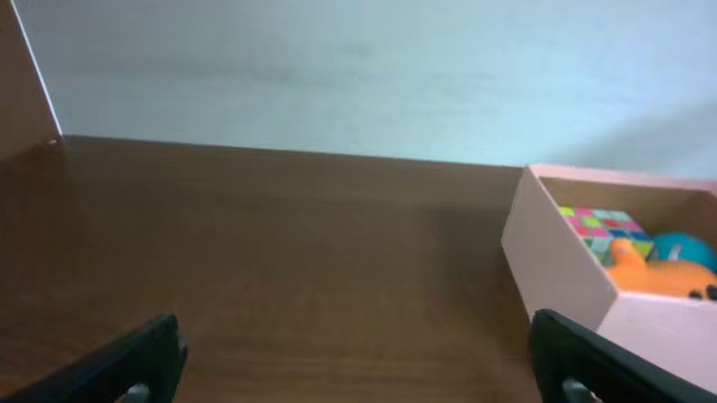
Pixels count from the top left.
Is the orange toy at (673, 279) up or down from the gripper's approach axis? Down.
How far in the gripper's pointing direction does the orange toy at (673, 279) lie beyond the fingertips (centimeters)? About 16.1 cm.
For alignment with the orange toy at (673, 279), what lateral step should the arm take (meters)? 0.251 m right.
